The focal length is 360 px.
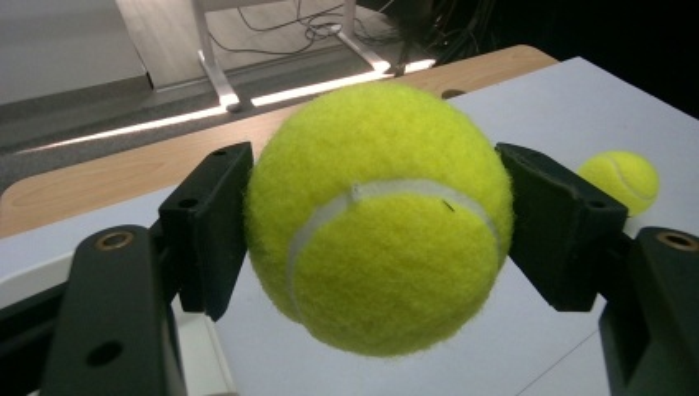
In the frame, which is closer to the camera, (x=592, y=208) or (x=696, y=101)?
(x=592, y=208)

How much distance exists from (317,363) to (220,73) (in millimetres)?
1646

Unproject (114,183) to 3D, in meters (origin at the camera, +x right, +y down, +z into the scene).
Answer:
(-0.245, -0.014, 0.373)

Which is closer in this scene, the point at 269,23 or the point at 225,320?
the point at 225,320

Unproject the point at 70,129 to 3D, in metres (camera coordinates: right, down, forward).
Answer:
(-1.078, -0.263, 1.374)

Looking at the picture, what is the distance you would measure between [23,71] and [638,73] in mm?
2186

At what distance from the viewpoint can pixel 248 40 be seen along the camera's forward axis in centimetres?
194.2

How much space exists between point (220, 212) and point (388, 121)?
44mm

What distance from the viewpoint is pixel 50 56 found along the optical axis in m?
1.396

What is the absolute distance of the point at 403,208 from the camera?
0.073m

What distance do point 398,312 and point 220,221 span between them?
1.79 inches

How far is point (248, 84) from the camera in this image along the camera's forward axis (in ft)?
5.429

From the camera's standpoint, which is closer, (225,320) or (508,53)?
(225,320)

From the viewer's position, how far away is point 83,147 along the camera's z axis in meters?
1.313

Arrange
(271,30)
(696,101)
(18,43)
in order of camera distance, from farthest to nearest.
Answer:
(271,30), (18,43), (696,101)

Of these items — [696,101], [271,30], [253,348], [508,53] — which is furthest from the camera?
[271,30]

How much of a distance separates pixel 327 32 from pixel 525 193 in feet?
7.186

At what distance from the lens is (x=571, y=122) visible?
46.6cm

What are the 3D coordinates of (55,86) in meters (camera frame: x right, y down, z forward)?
(-1.213, -0.459, 1.468)

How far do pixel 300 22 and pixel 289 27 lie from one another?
0.309ft

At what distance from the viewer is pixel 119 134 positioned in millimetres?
1377

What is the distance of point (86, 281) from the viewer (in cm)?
6.1

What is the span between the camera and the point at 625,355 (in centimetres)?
6.7
